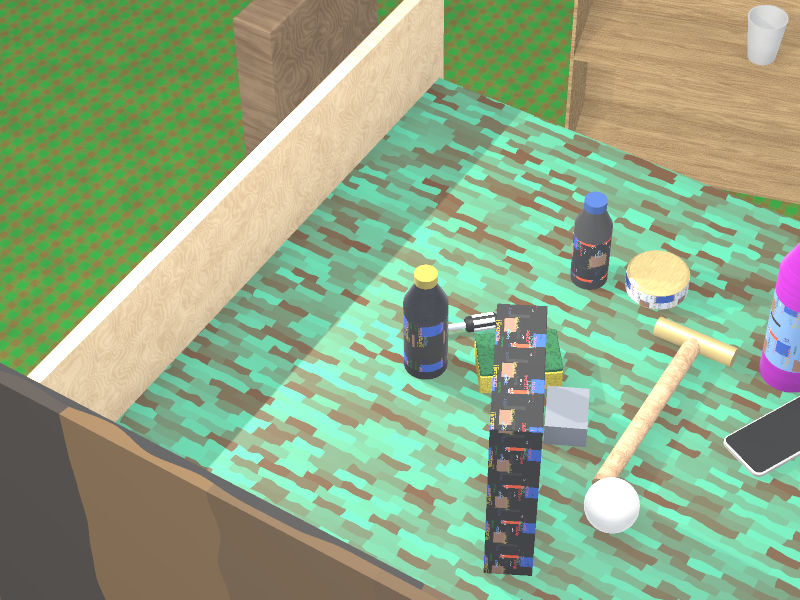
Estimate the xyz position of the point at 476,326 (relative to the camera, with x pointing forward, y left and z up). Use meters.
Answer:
(2.400, -0.101, -0.035)

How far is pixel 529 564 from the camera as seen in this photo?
2133 millimetres

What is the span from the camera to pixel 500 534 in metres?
2.094

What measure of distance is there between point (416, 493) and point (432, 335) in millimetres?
204

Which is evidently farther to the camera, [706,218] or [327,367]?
[706,218]

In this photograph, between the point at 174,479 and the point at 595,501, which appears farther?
the point at 595,501

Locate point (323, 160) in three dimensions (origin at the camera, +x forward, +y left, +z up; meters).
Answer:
(2.537, 0.107, 0.195)

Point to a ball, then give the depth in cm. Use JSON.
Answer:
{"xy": [611, 505], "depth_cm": 214.6}

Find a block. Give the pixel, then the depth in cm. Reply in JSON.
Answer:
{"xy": [566, 416], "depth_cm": 226.9}

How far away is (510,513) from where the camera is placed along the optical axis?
206.2cm

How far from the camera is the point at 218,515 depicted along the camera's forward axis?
1691mm

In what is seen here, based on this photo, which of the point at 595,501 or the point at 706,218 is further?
the point at 706,218

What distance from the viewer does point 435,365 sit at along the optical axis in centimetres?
234.3

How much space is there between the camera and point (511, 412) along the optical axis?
197.0cm

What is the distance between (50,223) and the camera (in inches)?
152.07

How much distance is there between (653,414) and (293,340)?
0.484 meters

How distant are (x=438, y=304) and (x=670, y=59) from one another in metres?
1.652

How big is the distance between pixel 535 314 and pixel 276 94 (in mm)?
1454

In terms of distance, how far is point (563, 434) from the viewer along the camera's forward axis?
226.8cm
